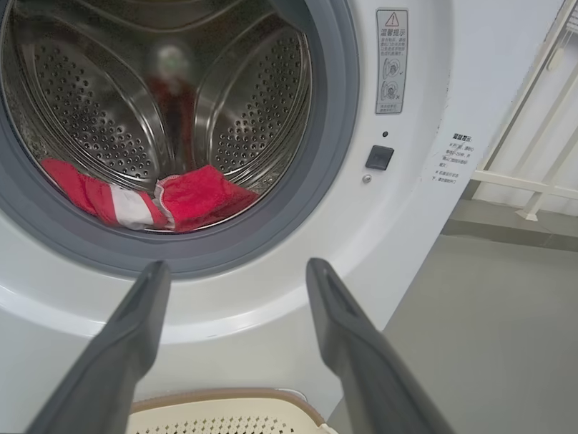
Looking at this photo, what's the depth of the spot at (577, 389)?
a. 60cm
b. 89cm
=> b. 89cm
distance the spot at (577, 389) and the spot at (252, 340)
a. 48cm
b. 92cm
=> b. 92cm
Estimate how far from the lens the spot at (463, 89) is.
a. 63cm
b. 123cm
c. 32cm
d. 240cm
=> c. 32cm
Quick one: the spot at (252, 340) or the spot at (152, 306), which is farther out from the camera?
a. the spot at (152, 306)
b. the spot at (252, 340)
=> b. the spot at (252, 340)
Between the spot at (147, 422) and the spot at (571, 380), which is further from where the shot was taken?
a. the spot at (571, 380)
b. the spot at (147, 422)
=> a. the spot at (571, 380)
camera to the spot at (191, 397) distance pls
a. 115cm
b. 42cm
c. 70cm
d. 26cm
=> b. 42cm
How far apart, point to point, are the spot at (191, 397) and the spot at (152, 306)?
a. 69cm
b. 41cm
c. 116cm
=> b. 41cm
